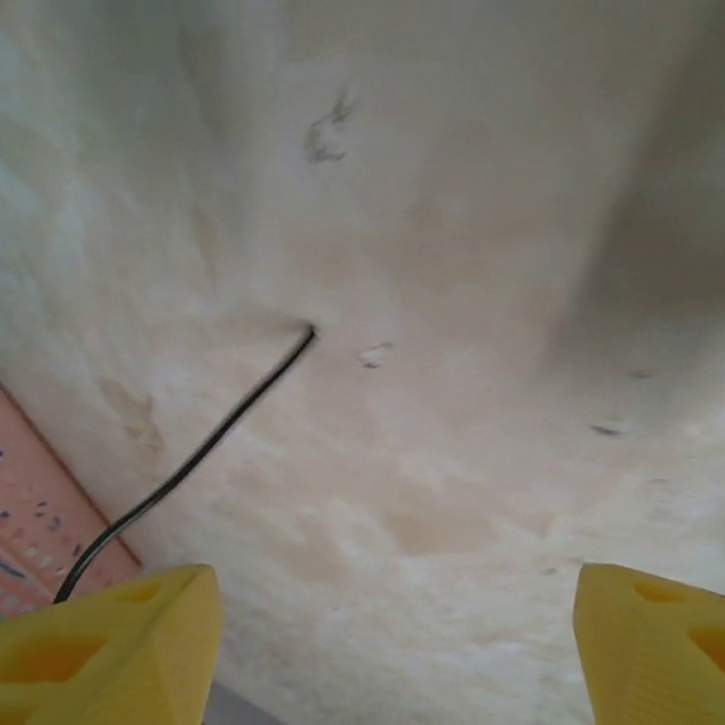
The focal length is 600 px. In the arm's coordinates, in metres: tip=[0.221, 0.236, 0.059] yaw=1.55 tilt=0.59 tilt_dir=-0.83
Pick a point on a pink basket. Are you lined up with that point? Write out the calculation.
Pink basket: pixel (3, 520)
Spot straight below the gripper: (501, 374)
Offset right in the image ≈ -0.209 m
Offset up in the image ≈ -0.161 m
Image right, in the arm's axes = (cos(yaw), sin(yaw)) = (cos(1.55), sin(1.55)) = (0.021, 1.000)
Image up, in the arm's axes = (-sin(yaw), cos(yaw)) = (-1.000, 0.021)
Move = offset right × image right + offset up × image up = -0.209 × (0.021, 1.000) + (-0.161) × (-1.000, 0.021) = (0.157, -0.212) m
Goal = tip + move = (0.221, 0.236) + (0.157, -0.212) = (0.378, 0.024) m
Length of the move = √(0.157² + (-0.212)²) = 0.264 m
Lined up (within 0.02 m)? 0.264 ≥ 0.02, so no
